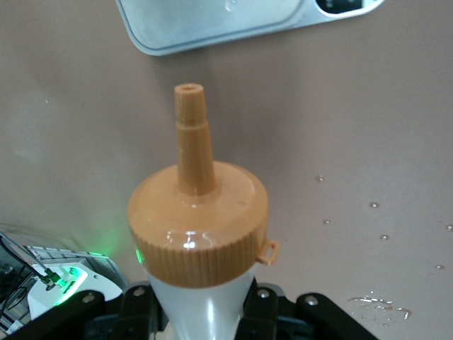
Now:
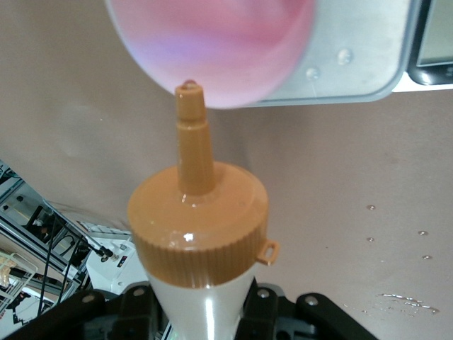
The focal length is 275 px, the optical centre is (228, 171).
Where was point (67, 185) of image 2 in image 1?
[14, 197]
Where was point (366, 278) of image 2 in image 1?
[332, 278]
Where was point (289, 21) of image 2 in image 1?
out of view
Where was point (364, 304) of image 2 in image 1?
hidden
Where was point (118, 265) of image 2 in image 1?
[65, 292]
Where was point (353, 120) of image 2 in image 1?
[286, 75]
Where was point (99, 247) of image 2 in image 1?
[46, 273]
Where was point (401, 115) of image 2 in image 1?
[327, 66]
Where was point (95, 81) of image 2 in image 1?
[42, 59]
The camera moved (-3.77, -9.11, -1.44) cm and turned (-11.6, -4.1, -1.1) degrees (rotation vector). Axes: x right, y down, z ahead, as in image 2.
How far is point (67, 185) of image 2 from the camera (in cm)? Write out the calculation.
Match in image 1: (14, 197)
Lens distortion: small
Without the rotation = (14, 197) rotated by (11.6, 4.1, 1.1) degrees = (44, 137)
Parallax in y = 137 - 185 = -48 px
Pixels from centre = 137 - 171 = -34 px
Depth = (focal length * move down - pixels from centre * move ahead) / parallax = (275 * (-9.11) - (-34) * (-1.44)) / (-48) = (-2505.25 - 48.96) / (-48) = -2554.21 / (-48) = 53.2 cm
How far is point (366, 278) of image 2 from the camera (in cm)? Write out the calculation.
Match in image 1: (332, 278)
Lens distortion: small
Without the rotation = (332, 278) rotated by (11.6, 4.1, 1.1) degrees = (347, 222)
Parallax in y = 222 - 278 = -56 px
Pixels from centre = 222 - 171 = 51 px
Depth = (focal length * move down - pixels from centre * move ahead) / parallax = (275 * (-9.11) - 51 * (-1.44)) / (-56) = (-2505.25 - (-73.44)) / (-56) = -2431.81 / (-56) = 43.4 cm
